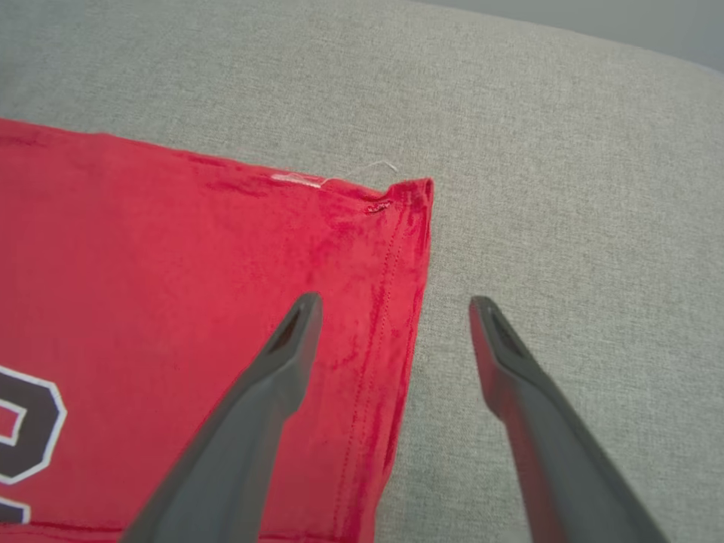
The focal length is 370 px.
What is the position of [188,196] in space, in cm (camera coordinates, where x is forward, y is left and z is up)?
(20.0, 9.2, 4.0)

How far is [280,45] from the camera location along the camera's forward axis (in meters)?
0.254

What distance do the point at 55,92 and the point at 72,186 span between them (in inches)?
3.16

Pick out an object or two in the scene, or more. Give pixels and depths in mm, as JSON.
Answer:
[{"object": "hem", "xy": [401, 302], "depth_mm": 182}]

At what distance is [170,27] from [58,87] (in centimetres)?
8.4

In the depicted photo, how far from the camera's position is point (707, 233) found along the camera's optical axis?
0.209 meters

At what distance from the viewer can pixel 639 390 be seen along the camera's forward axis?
0.173 m

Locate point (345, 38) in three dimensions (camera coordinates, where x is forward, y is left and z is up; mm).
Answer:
(264, 12, 168)

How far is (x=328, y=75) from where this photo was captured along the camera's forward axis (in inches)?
9.55

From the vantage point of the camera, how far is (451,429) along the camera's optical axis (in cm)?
16.6

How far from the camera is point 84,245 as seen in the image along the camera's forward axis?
190 mm

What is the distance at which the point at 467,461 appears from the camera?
161 millimetres

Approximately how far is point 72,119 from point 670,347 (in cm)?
36.0

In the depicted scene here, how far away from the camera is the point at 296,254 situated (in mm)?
189

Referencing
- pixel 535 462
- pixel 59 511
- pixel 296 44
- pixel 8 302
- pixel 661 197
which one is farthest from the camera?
pixel 296 44

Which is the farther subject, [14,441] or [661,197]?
[661,197]

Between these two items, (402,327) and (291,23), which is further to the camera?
(291,23)

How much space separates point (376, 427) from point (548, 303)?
0.351 feet
